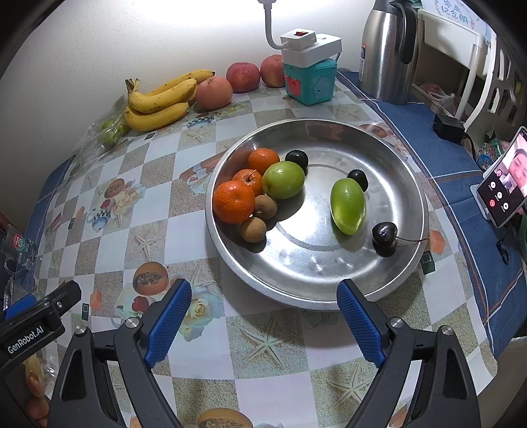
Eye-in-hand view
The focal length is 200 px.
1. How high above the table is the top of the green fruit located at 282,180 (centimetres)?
3.7 centimetres.
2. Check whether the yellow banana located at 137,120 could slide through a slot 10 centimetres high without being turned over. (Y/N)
Y.
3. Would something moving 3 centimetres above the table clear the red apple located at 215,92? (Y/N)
N.
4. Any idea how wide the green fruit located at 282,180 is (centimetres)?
4.3 centimetres.
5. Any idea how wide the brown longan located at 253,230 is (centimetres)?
2.5 centimetres.
